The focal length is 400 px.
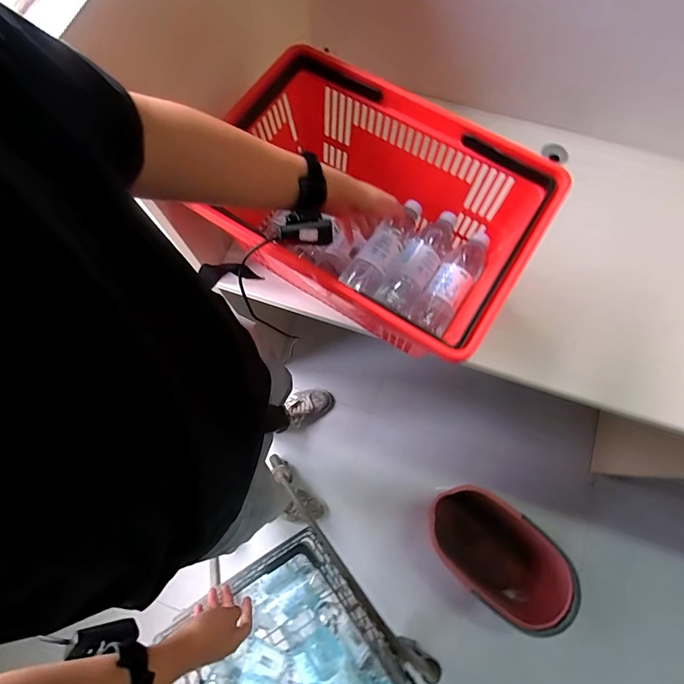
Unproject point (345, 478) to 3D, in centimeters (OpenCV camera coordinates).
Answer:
(1.1, 47.2, 137.5)

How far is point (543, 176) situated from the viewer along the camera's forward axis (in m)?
0.55

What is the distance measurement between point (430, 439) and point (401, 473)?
0.15 metres

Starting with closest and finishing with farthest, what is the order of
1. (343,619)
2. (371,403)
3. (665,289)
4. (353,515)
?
(665,289), (343,619), (353,515), (371,403)

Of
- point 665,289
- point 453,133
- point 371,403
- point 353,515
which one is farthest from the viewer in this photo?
point 371,403

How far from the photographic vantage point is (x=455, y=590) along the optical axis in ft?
3.81

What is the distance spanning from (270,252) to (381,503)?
1.06m

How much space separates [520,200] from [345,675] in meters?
0.91

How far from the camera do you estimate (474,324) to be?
1.706ft

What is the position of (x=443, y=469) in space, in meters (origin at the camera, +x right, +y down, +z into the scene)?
(0.340, 0.426, 1.319)

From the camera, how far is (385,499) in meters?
1.33

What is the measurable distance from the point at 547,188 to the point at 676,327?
44.1cm

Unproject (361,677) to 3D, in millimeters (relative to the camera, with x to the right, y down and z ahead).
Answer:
(38, 662, 781)

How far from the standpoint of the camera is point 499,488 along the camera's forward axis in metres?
1.24

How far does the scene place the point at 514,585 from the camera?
3.661ft

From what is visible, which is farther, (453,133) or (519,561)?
(519,561)

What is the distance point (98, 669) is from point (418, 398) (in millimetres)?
1142

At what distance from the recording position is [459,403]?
4.423 feet

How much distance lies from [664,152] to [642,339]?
41.5 cm

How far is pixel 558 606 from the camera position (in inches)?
41.59

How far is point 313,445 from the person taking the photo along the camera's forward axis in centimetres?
141.2

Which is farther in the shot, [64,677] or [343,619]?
[343,619]
